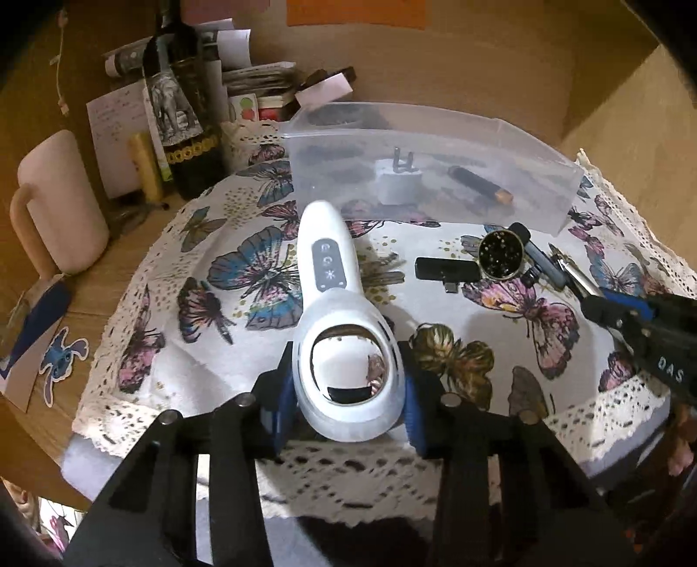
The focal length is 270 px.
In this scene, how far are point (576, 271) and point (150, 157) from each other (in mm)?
463

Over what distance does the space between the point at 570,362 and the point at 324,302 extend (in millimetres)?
151

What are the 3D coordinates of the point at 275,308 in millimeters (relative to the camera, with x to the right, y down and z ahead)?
(-42, 15, 150)

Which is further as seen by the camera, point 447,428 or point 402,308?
point 402,308

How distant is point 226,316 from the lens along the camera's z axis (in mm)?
144

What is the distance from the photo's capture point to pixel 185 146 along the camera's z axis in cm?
22.2

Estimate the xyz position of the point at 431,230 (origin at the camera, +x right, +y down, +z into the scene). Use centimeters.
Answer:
(6.5, -4.0, 20.1)

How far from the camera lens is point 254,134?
29.1 centimetres

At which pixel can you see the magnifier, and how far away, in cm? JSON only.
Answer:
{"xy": [344, 340], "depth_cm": 9.3}

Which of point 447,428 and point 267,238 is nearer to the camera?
point 447,428

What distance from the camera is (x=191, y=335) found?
12.6cm

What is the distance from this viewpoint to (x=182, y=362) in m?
0.114

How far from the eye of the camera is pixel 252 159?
300 mm

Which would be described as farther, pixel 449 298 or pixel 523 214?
pixel 523 214

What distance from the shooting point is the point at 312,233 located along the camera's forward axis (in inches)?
5.69

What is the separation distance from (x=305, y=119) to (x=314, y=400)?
0.815 ft

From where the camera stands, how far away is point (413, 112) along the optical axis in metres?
0.272

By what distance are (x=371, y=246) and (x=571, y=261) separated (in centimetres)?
19.0

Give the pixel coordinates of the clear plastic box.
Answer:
(435, 148)
